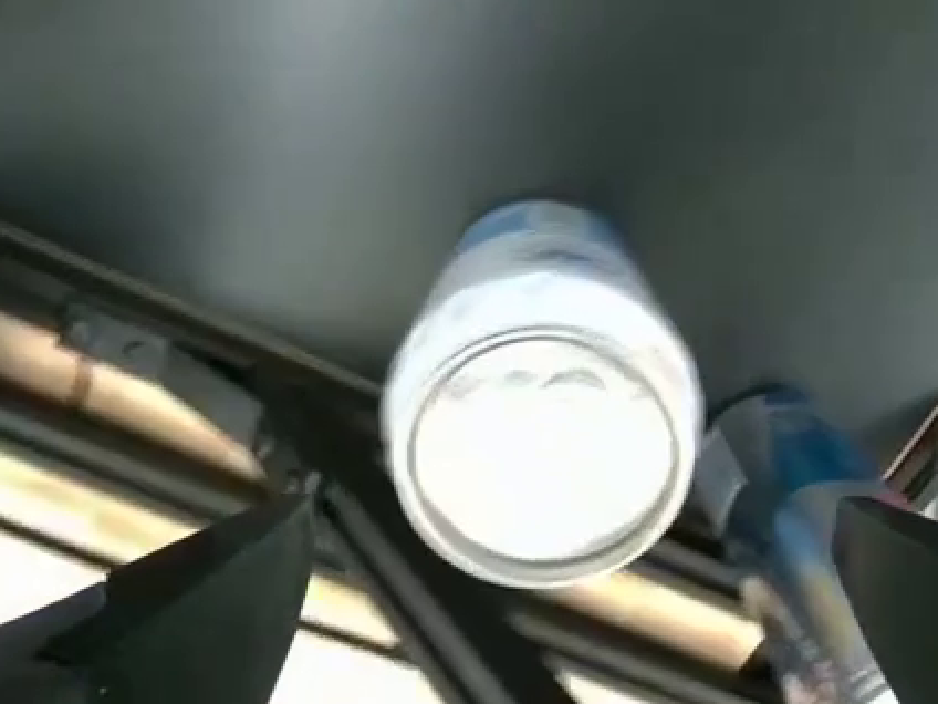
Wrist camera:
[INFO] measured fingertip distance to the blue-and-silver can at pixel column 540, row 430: 46 mm
